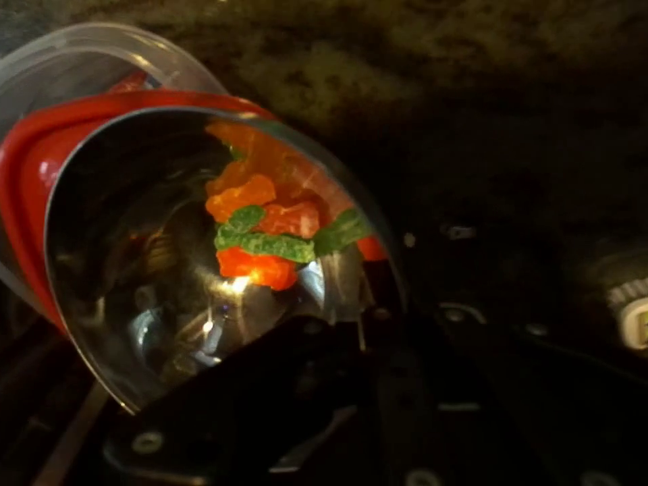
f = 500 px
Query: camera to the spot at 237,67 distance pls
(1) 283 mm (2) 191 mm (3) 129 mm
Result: (1)
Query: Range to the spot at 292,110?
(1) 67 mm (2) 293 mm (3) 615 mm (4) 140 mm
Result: (2)
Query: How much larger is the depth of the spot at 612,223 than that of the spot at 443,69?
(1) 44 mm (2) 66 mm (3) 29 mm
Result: (1)
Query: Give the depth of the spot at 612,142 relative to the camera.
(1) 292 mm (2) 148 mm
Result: (1)
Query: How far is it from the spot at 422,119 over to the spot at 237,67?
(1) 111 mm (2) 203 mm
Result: (1)
